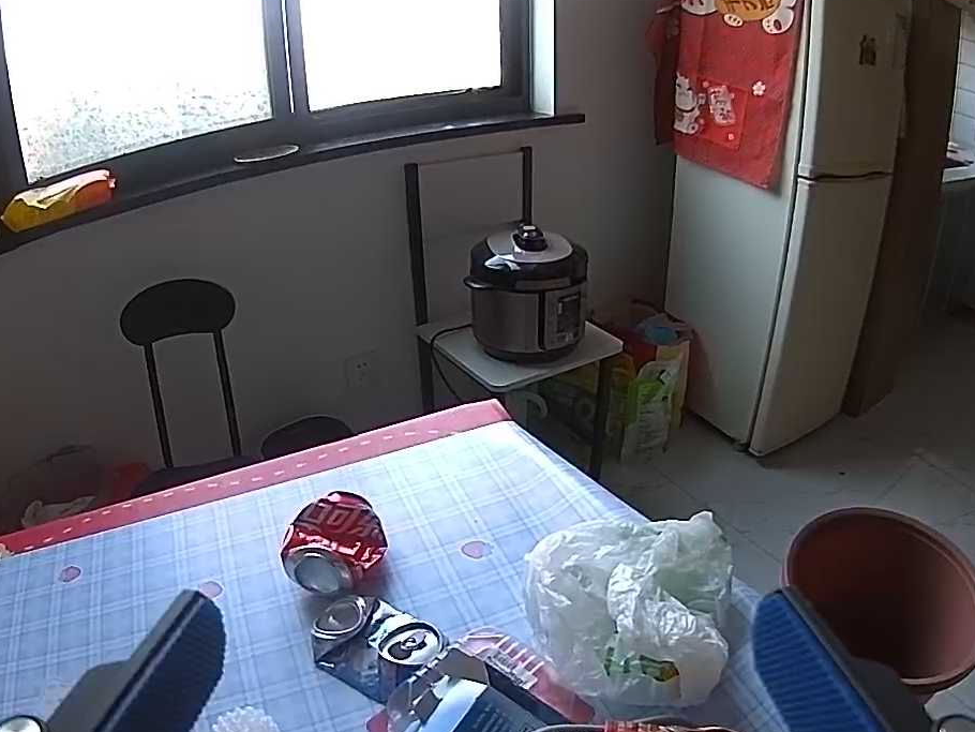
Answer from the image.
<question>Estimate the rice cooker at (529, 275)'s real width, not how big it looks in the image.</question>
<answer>25.8 cm</answer>
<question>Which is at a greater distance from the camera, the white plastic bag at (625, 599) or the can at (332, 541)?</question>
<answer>the can</answer>
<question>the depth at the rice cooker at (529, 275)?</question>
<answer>139.9 cm</answer>
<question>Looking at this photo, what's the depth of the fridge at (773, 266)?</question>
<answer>159.4 cm</answer>
